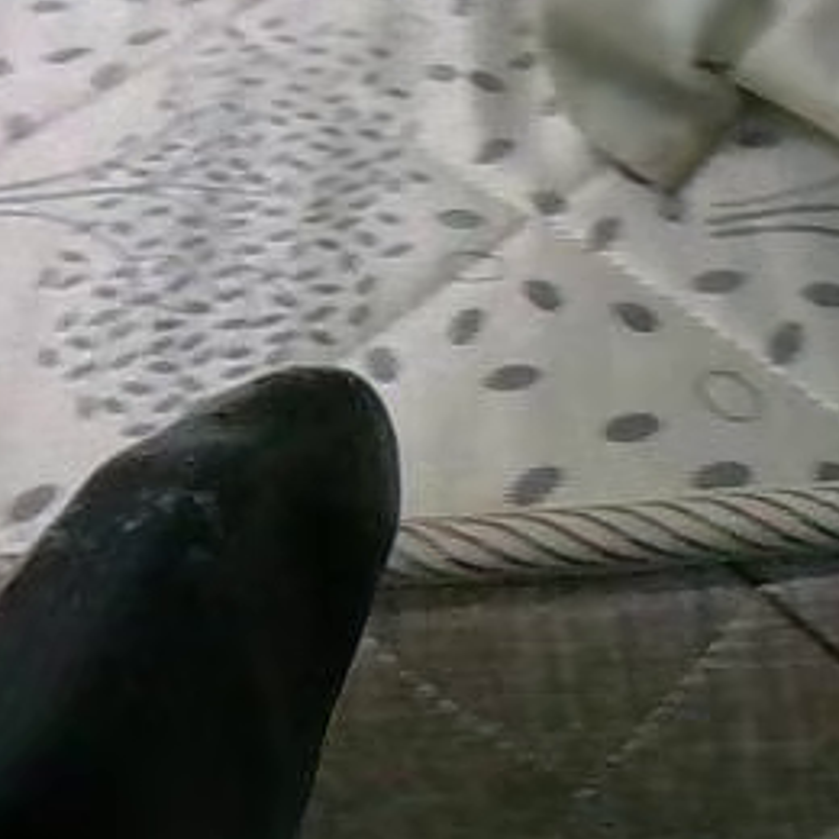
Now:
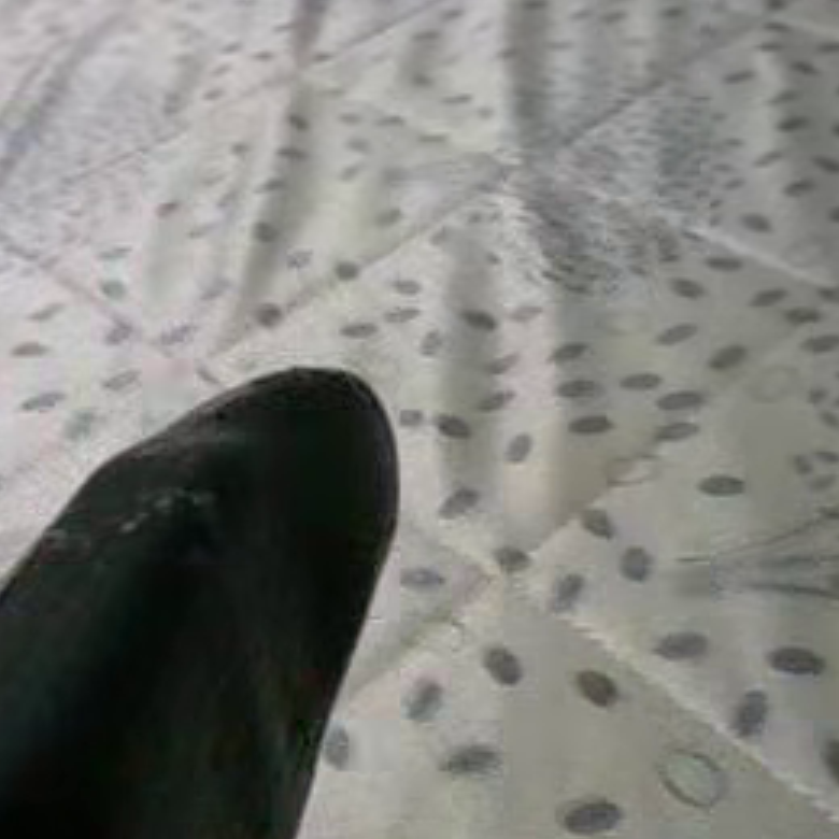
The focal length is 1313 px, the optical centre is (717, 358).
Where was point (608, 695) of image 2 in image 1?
[648, 323]
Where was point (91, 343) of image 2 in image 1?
[113, 1]
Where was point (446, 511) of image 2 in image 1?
[483, 157]
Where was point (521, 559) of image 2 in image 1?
[558, 203]
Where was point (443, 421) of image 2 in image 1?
[477, 76]
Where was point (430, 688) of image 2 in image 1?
[473, 315]
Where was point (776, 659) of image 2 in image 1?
[811, 294]
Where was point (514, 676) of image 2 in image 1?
[554, 304]
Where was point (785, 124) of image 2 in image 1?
out of view
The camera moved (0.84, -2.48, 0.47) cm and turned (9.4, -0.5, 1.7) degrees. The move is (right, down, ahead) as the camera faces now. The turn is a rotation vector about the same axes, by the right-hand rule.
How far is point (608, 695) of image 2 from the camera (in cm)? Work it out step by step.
Match in image 1: (648, 323)
Lens distortion: small
Corrected for the turn = (648, 323) rotated by (-9.4, 0.5, -1.7) degrees = (661, 541)
Disparity in y = 541 − 695 = -154 px
Pixels from centre = 541 − 358 = 183 px
Depth = (focal length × move down − pixels from centre × move ahead) ÷ disparity = (1313 × (-2.48) − 183 × 0.47) ÷ (-154) = (-3256.24 − 86.01) ÷ (-154) = -3342.25 ÷ (-154) = 21.7 cm
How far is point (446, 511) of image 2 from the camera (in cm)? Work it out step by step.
Match in image 1: (483, 157)
Lens distortion: small
Corrected for the turn = (483, 157) rotated by (-9.4, 0.5, -1.7) degrees = (495, 381)
Disparity in y = 381 − 511 = -130 px
Pixels from centre = 381 − 358 = 23 px
Depth = (focal length × move down − pixels from centre × move ahead) ÷ disparity = (1313 × (-2.48) − 23 × 0.47) ÷ (-130) = (-3256.24 − 10.81) ÷ (-130) = -3267.05 ÷ (-130) = 25.1 cm
